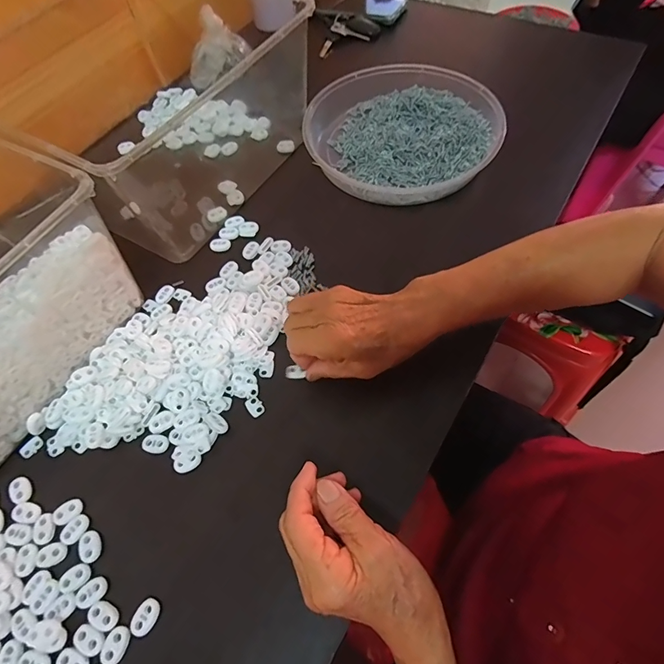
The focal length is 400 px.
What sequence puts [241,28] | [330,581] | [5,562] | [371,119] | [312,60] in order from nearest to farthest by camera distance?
[330,581] < [5,562] < [371,119] < [312,60] < [241,28]

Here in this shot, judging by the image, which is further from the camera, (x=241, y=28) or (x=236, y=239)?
(x=241, y=28)

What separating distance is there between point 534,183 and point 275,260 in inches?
12.00

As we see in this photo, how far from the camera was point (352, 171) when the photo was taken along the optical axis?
0.50 m

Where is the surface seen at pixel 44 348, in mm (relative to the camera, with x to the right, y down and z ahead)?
(-241, 14, 341)

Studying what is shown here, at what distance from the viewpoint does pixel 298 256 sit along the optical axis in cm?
43.9

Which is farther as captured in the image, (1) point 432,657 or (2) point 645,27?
(2) point 645,27

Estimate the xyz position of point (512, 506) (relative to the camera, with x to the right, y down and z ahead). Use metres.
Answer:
(0.161, 0.155, 0.354)

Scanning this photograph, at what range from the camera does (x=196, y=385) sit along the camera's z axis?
363mm

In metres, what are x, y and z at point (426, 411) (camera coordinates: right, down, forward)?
(0.084, 0.071, 0.358)

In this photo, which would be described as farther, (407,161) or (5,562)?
(407,161)

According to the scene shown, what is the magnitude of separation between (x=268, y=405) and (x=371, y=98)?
0.45 meters

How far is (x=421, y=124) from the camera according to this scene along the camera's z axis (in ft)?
1.73

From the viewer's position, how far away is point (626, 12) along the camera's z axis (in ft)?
3.70

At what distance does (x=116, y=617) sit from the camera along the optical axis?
0.29 meters

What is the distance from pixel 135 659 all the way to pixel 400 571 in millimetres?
194

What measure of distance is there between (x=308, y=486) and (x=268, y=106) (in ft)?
1.76

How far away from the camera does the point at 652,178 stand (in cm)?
139.0

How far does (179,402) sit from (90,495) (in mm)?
100

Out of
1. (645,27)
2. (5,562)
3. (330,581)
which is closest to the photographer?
(330,581)

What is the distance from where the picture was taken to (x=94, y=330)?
379 millimetres

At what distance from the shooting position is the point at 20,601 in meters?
0.29

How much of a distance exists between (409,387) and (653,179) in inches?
61.53
